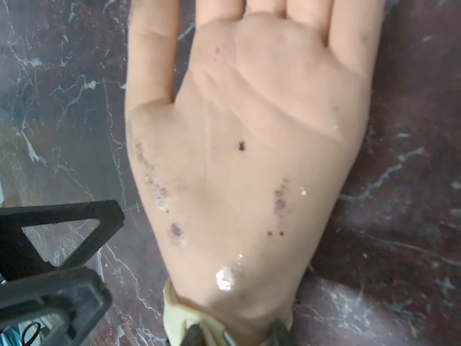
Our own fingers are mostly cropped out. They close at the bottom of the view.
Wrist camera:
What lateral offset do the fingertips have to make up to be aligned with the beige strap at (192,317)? Left 15 mm.
